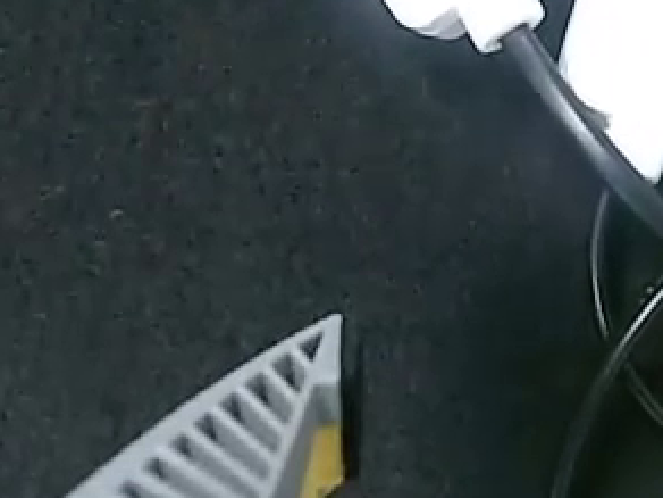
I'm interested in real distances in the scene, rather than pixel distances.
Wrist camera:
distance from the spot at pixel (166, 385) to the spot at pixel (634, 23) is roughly 0.091m
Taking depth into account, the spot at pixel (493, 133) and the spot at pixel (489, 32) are 0.021m apart.
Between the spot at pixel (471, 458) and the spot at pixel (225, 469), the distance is 0.070m.
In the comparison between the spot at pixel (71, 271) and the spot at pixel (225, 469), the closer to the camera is the spot at pixel (225, 469).
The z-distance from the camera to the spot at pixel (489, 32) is 0.152m.
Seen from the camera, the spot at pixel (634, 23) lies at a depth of 0.149m.
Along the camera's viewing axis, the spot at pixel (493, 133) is 0.168m out.
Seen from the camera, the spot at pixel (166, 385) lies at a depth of 0.168m.
